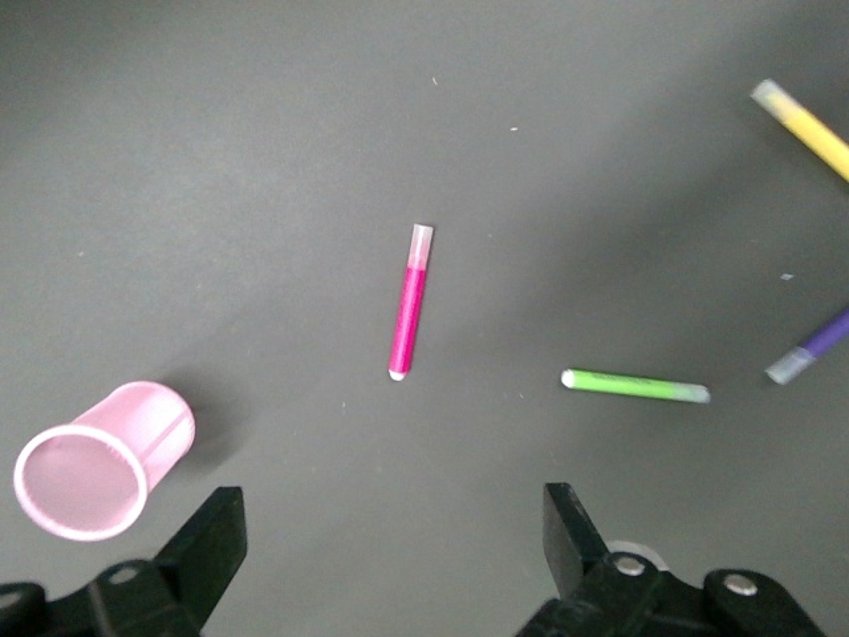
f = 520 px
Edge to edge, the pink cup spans 84 millimetres.
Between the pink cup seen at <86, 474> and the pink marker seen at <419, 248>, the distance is 332 millimetres.
